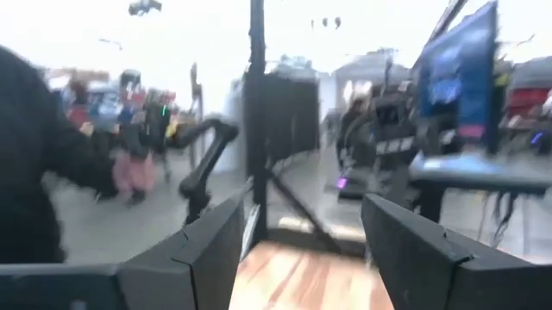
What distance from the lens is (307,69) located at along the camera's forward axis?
15.388ft

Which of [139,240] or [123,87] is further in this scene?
[123,87]

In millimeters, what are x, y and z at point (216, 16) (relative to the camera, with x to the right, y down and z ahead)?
(-872, -2012, 3980)

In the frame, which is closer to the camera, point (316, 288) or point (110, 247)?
point (316, 288)

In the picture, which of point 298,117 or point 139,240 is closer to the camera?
point 139,240

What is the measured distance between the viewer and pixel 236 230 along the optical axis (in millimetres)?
90

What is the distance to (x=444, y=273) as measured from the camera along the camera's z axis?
0.061m

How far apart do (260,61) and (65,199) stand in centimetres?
399.3

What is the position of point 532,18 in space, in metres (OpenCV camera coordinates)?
(2.683, -1.459, 2.918)

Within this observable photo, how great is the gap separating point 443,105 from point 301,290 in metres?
0.946

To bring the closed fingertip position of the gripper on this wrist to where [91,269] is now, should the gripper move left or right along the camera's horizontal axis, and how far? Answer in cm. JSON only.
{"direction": "left", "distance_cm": 3.4}

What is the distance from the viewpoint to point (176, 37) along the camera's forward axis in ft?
13.380

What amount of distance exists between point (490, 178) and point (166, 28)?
4.336 m

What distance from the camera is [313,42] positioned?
14.973ft

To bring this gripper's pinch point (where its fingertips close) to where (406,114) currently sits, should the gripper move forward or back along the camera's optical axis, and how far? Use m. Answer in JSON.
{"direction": "forward", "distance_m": 0.349}

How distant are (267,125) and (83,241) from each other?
2.597 metres

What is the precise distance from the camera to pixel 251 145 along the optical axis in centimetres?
77.4

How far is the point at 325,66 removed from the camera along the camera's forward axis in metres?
4.648

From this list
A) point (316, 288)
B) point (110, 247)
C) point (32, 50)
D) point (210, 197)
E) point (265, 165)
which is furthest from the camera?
point (32, 50)

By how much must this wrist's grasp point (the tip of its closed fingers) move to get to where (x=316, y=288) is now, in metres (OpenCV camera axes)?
(0.078, 0.272, 0.509)

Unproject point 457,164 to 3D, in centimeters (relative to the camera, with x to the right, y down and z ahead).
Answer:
(72.5, 3.1, 111.5)

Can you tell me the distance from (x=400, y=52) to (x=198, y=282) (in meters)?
5.064

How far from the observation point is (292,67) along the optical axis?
469.2cm

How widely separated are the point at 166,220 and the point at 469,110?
283.8 centimetres

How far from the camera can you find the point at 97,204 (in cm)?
341.7

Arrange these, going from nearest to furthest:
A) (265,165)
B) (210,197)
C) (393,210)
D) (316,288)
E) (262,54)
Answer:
(393,210) < (316,288) < (262,54) < (265,165) < (210,197)

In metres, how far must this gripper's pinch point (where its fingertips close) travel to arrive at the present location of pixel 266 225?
0.739
